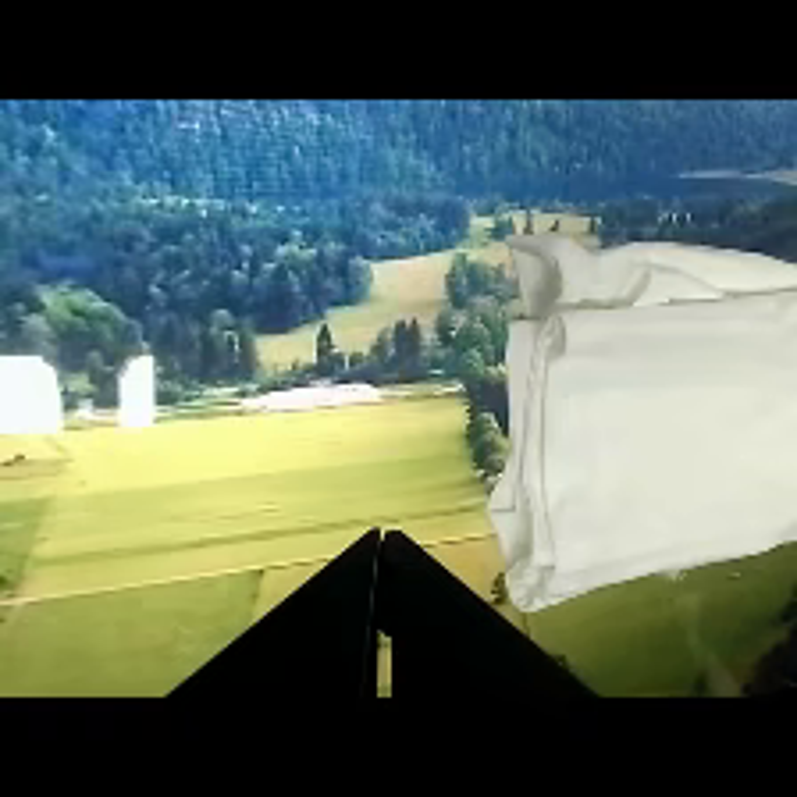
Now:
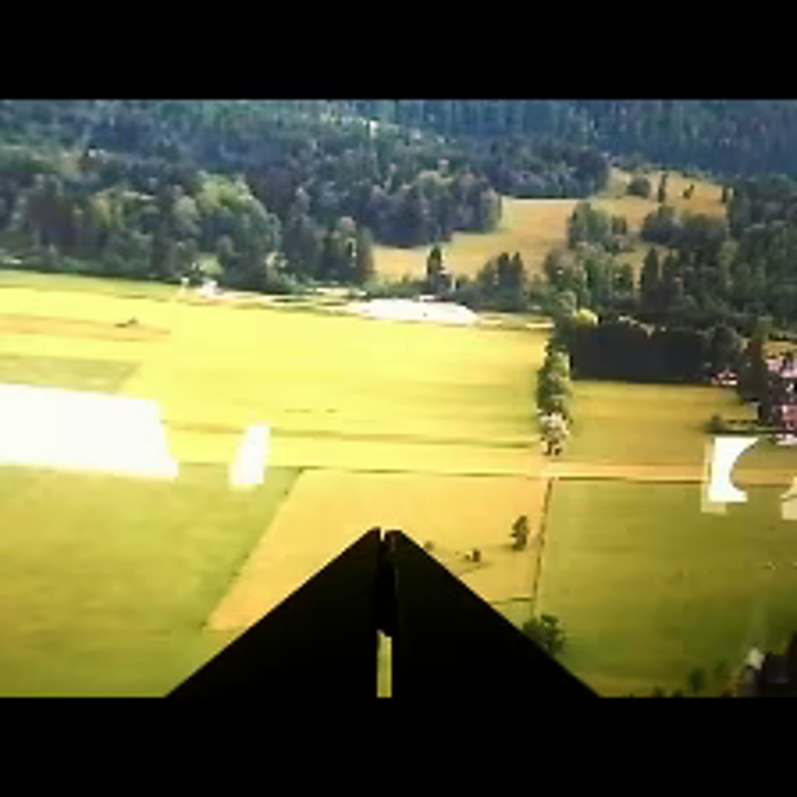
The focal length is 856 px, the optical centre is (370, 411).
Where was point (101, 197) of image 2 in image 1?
out of view
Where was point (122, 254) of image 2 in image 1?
out of view
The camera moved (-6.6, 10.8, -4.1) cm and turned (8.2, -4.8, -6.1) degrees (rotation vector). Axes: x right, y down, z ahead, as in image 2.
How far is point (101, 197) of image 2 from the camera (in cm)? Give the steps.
Same point in image 1: out of view, so can't triangulate
Depth ≈ 40.2 cm
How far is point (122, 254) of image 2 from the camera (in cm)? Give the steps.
Same point in image 1: out of view, so can't triangulate
Depth ≈ 40.8 cm
